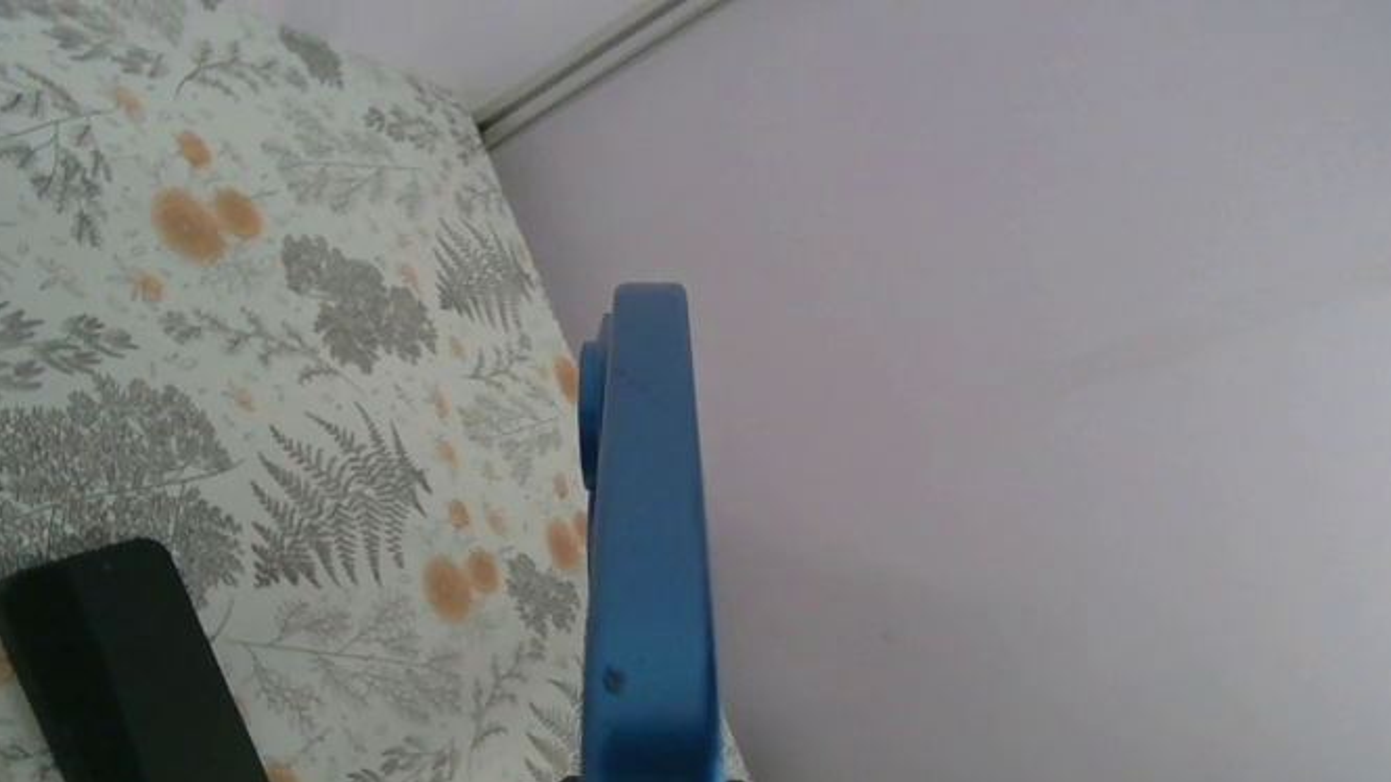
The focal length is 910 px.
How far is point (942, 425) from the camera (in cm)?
76.2
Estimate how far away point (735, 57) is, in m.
0.764
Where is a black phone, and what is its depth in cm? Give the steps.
Location: (97, 617)
Opposite edges: (62, 773), (231, 698)
Apparent span = √((231 - 62)² + (773 - 698)²) = 185 px
Real span ≈ 6.7 cm
Depth = focal length × real span / apparent span = 910 × 6.7 / 185 = 33.0 cm
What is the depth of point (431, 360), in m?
0.611
